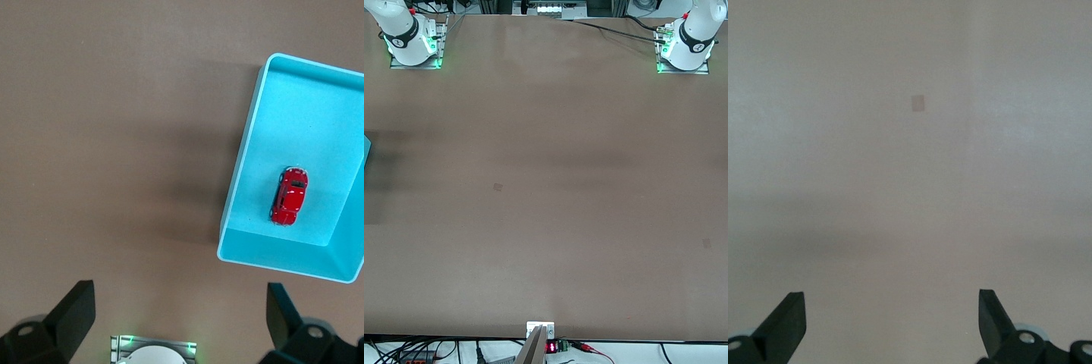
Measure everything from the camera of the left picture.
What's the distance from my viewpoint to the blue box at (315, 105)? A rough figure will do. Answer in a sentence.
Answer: Its depth is about 482 mm.
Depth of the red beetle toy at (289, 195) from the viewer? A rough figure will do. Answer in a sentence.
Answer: It's roughly 494 mm from the lens.
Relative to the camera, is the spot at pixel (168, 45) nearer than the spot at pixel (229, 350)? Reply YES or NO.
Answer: YES.
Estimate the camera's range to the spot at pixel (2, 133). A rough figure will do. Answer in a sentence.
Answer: Its depth is about 538 mm.
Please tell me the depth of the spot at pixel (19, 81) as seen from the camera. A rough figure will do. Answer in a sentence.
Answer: The camera is 507 mm from the spot at pixel (19, 81).
